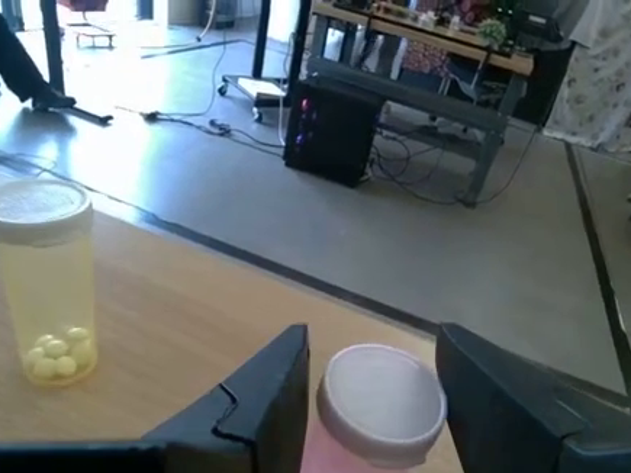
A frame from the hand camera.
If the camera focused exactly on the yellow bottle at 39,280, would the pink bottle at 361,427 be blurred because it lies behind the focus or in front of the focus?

in front of the focus

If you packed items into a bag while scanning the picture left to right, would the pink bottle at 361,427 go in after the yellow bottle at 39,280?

yes

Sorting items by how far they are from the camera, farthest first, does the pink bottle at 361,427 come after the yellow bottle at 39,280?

yes

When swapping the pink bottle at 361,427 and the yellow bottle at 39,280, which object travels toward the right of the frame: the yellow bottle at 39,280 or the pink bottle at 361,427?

the yellow bottle

